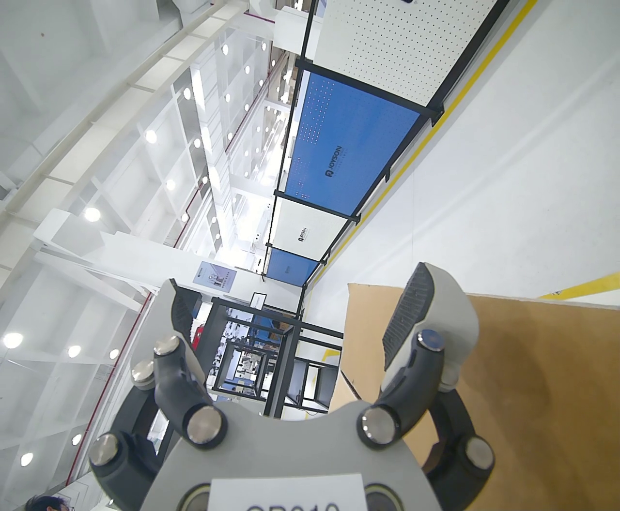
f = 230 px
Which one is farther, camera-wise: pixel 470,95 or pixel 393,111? Pixel 393,111
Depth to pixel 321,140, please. 2.22 m
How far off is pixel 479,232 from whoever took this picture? 1.14 m
